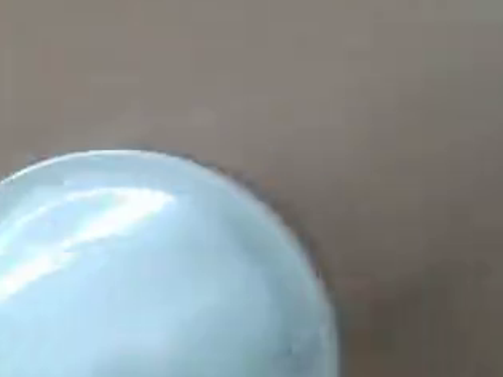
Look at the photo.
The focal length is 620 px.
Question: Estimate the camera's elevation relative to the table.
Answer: 27.4 centimeters.

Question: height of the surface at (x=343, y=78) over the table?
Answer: 0.0 centimeters.

